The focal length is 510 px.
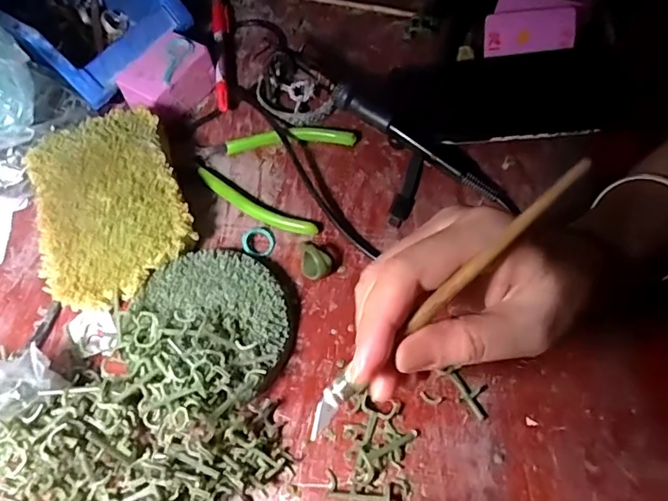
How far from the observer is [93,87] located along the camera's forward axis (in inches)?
15.85

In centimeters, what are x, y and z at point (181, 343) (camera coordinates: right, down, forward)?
(-9.1, 5.6, 30.4)

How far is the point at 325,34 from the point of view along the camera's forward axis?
1.578ft

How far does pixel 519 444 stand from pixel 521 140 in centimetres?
21.9

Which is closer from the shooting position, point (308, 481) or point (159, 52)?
point (308, 481)

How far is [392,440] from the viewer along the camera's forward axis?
297 millimetres

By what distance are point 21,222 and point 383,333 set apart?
0.325 meters

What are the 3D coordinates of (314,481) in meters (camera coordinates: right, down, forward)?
(-0.011, 0.133, 0.292)

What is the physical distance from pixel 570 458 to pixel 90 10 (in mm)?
537

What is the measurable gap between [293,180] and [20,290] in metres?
0.212

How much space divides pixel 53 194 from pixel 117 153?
0.164 ft

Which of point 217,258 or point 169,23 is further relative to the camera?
point 169,23

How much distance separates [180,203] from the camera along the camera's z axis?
34.4cm

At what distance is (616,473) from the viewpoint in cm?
28.7

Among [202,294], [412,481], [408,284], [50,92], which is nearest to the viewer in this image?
[408,284]

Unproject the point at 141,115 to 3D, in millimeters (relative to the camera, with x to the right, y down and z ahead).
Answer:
(-143, -100, 375)

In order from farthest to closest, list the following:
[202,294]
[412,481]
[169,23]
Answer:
[169,23] → [202,294] → [412,481]

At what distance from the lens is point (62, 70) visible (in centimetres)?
38.8

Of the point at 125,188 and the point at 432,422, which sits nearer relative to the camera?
the point at 432,422

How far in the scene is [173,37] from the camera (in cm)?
42.9

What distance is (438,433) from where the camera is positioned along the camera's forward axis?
0.302m

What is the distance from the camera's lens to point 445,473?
0.291 m

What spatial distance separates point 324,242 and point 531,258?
0.177 metres
